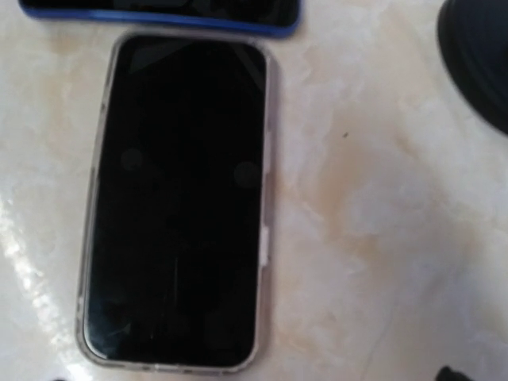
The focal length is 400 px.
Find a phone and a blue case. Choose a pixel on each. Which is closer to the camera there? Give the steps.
Phone: pixel (175, 265), depth ≈ 16.2 cm
Blue case: pixel (98, 15), depth ≈ 18.4 cm
Compare the depths: 16.2 < 18.4
Answer: phone
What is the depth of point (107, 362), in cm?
15.1
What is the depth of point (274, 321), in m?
0.17
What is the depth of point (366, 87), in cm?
20.2
